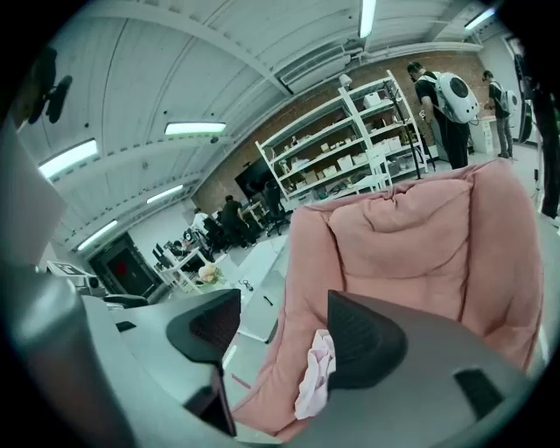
Say which is more distant from the camera: the spot at (355,161) or the spot at (405,230). Answer in JSON.
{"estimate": "spot at (355,161)"}
Say which is more distant from the camera: the spot at (381,252) or the spot at (251,204). Answer in JSON.
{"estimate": "spot at (251,204)"}
Say which is more distant from the camera: the spot at (346,140) or the spot at (215,174). Answer in JSON.
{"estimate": "spot at (215,174)"}
What distance separates the spot at (263,105) from the spot at (346,140)? Measure in m. Round it. Answer in JSON.
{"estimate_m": 2.4}
Using depth, how far is the spot at (215,174) from the spot at (381,252)? Measure in m. Round it. Answer in JSON.
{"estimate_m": 5.4}
If I'm looking through this camera, how far away is the spot at (263,105)? Measure in m. Round it. Answer in JSON.
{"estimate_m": 2.7}
